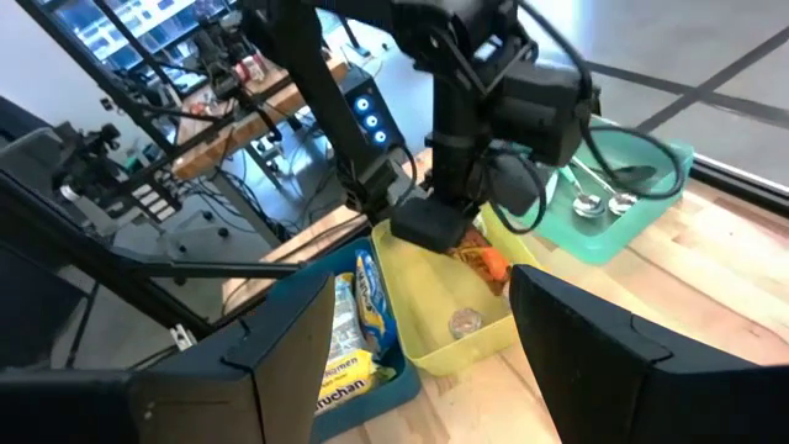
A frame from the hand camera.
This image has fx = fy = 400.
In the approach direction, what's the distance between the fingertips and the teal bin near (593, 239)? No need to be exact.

13 inches

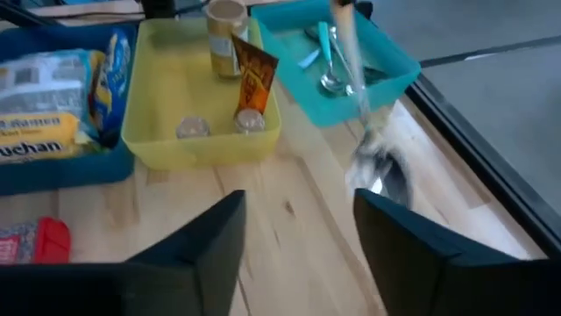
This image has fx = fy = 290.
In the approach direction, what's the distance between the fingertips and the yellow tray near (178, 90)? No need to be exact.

15 inches

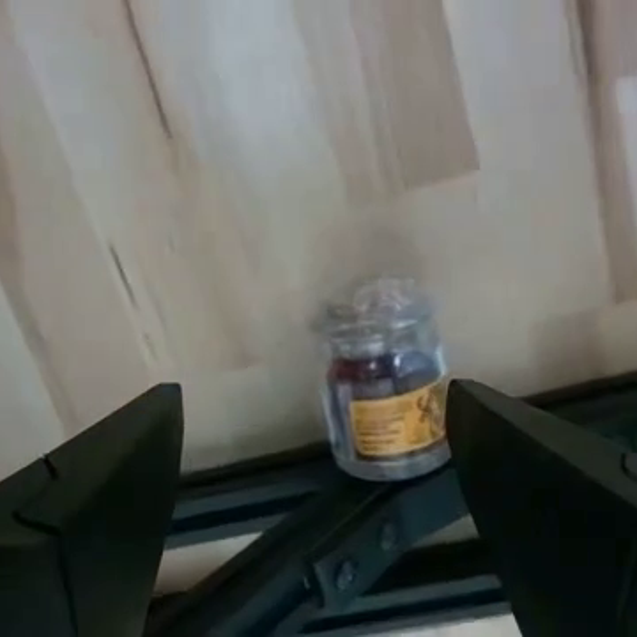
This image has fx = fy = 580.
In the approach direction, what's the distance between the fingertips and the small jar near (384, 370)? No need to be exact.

2 inches

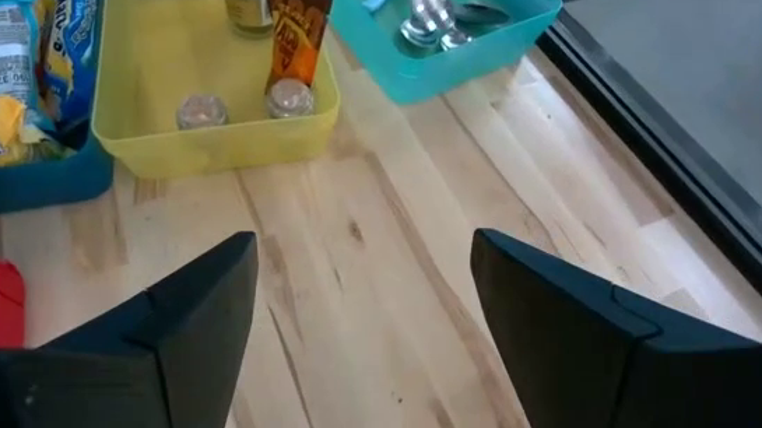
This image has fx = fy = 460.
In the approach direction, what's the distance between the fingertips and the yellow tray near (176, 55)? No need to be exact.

15 inches

